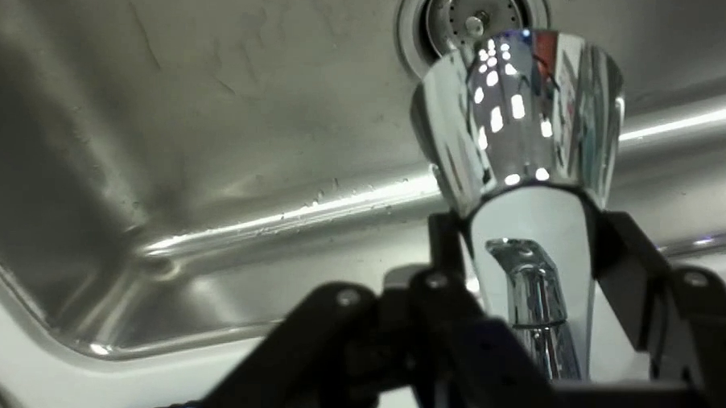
Is the separation between the drain at pixel x=472, y=8 and the camera under 26 centimetres?
No.

What's farther from the viewpoint: point x=576, y=401 or point x=666, y=265?
Point x=666, y=265.

Between the drain at pixel x=472, y=8 and point x=721, y=4, how far is it (cm)? Round it. Don't use digits.
Eighteen centimetres.

Please compute the straight-line distance between point x=81, y=137 and point x=576, y=401. (Unit: cm) Round it. Don't use digits.
Fifty-two centimetres.

